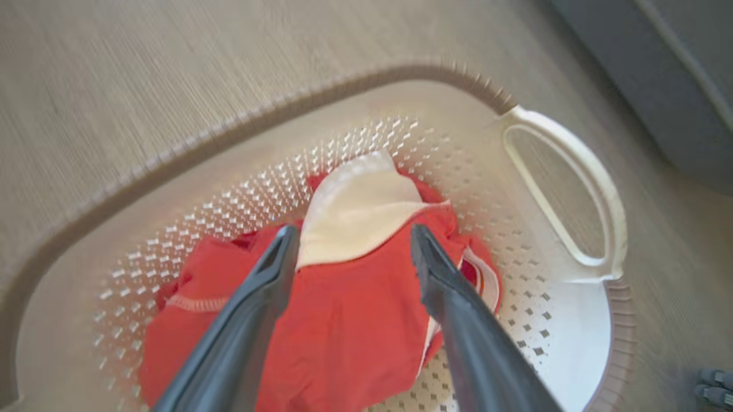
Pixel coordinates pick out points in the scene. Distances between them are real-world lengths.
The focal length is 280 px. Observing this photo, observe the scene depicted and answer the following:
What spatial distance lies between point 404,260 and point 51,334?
0.656ft

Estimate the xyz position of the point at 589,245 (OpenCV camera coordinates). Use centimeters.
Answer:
(30.3, 6.5, 36.6)

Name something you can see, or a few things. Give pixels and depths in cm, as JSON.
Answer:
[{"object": "white cloth", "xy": [355, 209], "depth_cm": 23.0}]

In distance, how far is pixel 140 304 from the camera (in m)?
0.177

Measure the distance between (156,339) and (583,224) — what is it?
477mm

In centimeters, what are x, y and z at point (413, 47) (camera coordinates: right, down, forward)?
(6.8, -20.2, 37.7)

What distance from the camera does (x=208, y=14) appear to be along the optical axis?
334mm

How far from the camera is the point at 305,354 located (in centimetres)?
20.3

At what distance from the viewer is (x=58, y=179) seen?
27.3 centimetres

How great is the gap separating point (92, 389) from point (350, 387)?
6.01 inches

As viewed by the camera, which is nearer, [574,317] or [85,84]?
[574,317]

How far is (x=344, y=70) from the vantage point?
13.85 inches

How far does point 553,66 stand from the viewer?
0.399 meters

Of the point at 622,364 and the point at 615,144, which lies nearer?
the point at 622,364

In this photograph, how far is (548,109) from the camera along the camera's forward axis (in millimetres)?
389

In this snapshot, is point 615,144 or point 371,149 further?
point 615,144

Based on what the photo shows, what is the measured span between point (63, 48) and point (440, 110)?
0.420m

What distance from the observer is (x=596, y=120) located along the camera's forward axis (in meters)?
0.389
